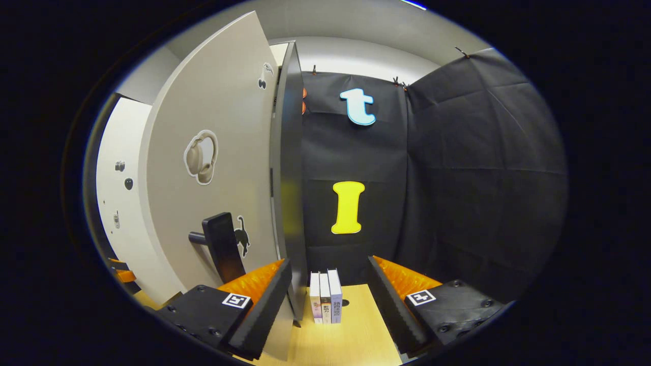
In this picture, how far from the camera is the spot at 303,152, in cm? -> The camera is 73.9 centimetres from the spot at 303,152.
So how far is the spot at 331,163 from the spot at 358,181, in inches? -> Just about 6.3 inches.
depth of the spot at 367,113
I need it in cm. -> Around 79.3 centimetres.
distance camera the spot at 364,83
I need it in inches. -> Close to 31.7 inches.
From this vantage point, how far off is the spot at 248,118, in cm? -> 19.9 centimetres or so.
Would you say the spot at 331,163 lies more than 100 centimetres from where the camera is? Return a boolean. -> false
